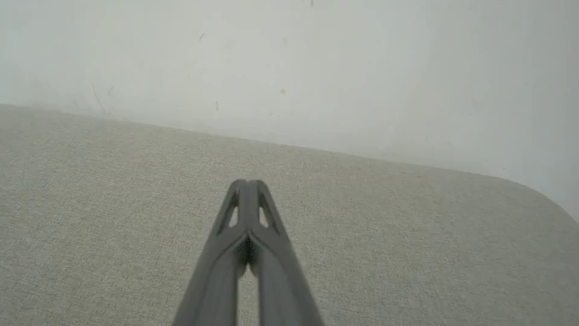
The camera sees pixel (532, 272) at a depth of 0.311 metres.
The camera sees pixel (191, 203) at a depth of 0.305 metres.
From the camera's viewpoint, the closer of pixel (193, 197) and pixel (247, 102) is pixel (193, 197).
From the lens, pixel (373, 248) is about 0.299 metres away.
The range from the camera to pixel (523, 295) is 0.286 metres.
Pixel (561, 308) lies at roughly 0.282 metres from the camera.
